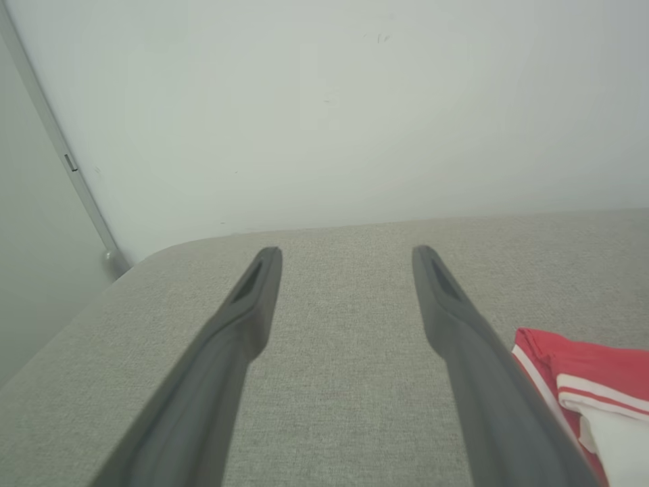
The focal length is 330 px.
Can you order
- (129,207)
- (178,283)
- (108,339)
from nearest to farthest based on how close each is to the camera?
(108,339) → (178,283) → (129,207)

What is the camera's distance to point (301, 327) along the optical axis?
12.44 inches

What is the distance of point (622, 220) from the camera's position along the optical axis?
1.276 ft

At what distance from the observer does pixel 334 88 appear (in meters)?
0.608

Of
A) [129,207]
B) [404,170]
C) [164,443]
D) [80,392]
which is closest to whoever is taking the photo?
[164,443]

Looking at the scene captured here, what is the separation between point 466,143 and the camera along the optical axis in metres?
0.612

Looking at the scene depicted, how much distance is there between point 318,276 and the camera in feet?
1.271

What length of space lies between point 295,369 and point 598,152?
0.686 metres

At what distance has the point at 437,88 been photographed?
0.574m

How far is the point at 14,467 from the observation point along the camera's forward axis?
0.249 metres

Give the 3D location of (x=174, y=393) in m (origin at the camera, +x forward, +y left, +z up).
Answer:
(0.065, 0.028, -0.028)

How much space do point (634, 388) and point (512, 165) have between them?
20.55 inches

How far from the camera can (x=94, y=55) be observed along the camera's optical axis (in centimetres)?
64.8

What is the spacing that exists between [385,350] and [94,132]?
2.546ft

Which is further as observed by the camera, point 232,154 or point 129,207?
point 129,207

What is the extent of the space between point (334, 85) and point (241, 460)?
58.2 centimetres

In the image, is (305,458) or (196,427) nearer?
(196,427)

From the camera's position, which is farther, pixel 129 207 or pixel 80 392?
pixel 129 207

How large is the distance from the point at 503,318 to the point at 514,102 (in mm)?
472

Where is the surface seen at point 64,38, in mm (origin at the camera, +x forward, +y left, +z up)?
(641, 494, 388)

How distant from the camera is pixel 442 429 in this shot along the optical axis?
21.3 cm

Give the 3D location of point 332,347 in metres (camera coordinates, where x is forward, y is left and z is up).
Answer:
(0.288, -0.007, -0.088)

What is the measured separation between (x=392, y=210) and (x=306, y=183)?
0.631ft
